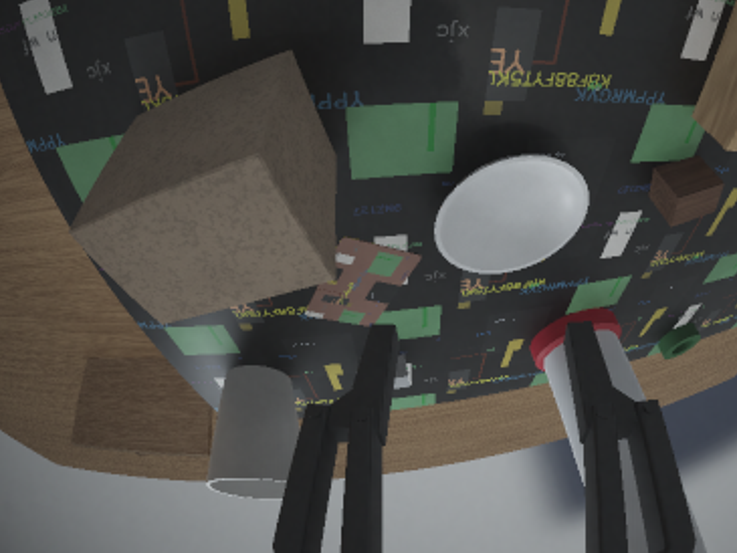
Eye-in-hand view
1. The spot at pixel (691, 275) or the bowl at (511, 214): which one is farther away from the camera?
The spot at pixel (691, 275), by depth.
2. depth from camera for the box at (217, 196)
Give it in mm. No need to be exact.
Approximately 126mm.
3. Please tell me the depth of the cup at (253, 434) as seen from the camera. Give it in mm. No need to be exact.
It's about 324mm away.
